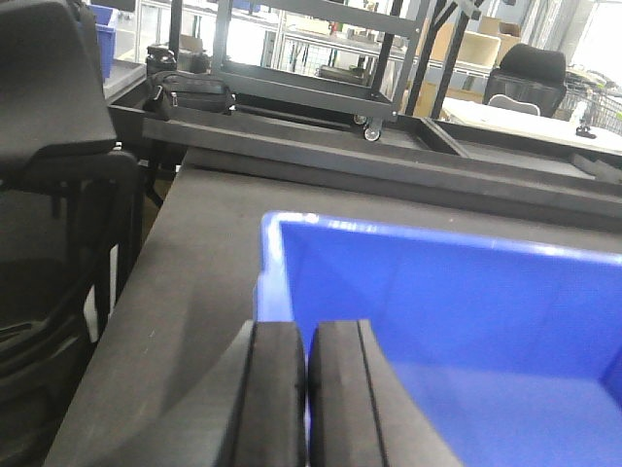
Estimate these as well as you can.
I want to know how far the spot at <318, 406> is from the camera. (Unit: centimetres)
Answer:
8.6
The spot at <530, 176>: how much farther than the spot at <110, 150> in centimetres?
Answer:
65.0
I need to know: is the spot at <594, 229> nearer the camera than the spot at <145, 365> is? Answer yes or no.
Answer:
no
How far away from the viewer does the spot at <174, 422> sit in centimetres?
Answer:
7.8
